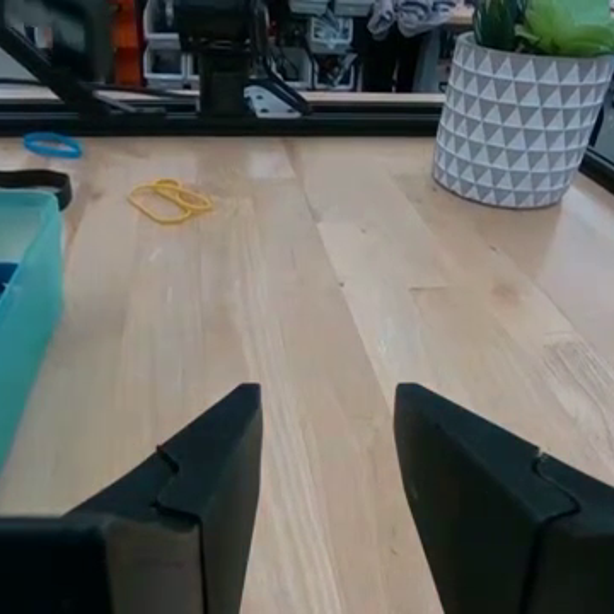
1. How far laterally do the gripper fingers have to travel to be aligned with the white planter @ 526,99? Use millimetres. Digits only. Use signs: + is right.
189
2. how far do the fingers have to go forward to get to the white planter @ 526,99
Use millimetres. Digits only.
369
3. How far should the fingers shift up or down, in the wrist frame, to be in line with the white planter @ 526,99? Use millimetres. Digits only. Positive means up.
59
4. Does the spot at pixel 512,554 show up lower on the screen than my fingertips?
yes
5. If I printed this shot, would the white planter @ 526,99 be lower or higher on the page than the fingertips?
higher
